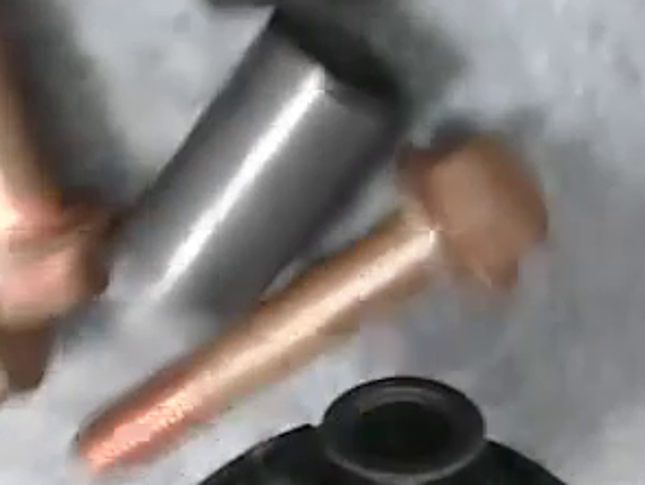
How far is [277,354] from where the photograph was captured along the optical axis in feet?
0.414

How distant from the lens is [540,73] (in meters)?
0.113

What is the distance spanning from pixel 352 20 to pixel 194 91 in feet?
0.069

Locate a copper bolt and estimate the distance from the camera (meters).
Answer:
[301,314], 0.122 meters

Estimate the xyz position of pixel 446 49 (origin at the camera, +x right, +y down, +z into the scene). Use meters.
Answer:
(0.014, -0.022, 0.114)

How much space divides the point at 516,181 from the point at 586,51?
0.056 ft

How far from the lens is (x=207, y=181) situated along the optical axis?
111mm

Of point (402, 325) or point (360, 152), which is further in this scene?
point (402, 325)

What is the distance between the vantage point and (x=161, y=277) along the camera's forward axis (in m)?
0.116

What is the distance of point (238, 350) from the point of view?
0.420 ft

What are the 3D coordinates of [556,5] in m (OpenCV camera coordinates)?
(0.026, -0.026, 0.109)

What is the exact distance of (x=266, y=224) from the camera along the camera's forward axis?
4.36 inches

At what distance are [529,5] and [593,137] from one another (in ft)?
0.057

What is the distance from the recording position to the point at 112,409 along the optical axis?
142 mm

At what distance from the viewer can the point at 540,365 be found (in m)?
0.132

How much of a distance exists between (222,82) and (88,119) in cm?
1.7
